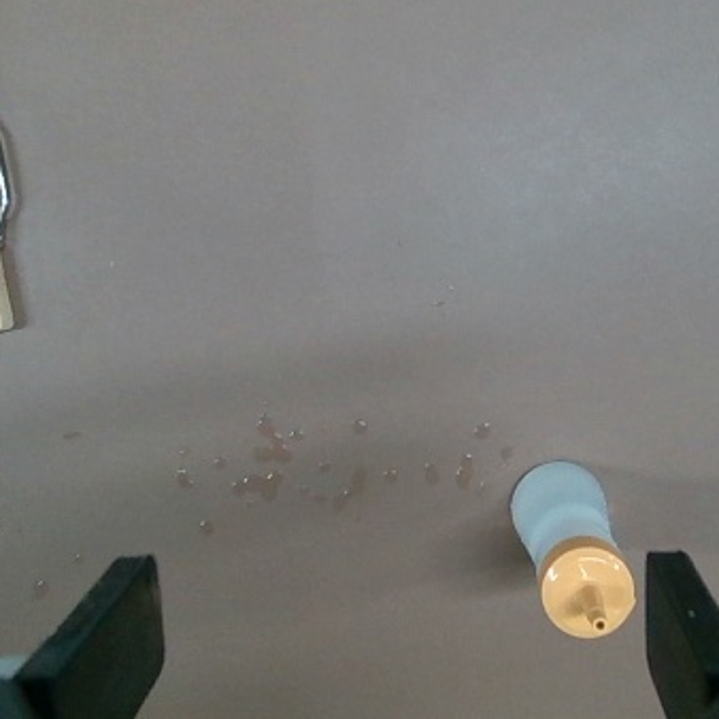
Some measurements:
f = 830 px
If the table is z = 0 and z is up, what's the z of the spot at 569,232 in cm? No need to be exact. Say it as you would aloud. zero centimetres
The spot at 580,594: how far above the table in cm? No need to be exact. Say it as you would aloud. seventeen centimetres
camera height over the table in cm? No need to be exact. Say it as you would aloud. sixty-two centimetres
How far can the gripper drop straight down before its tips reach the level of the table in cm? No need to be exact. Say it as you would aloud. forty-five centimetres
